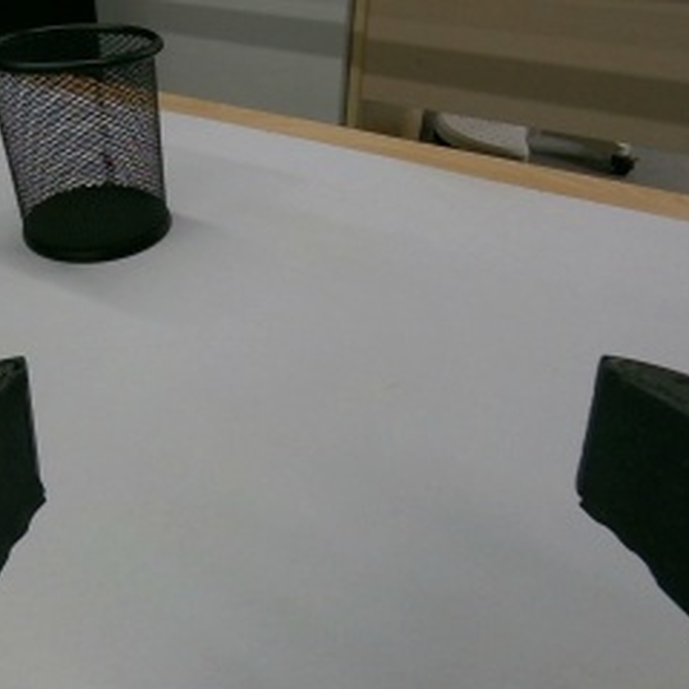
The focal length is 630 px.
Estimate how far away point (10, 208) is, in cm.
37.6
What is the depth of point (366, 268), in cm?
31.8
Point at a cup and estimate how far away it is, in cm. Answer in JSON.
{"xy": [67, 73], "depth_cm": 26.7}
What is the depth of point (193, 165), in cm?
42.5
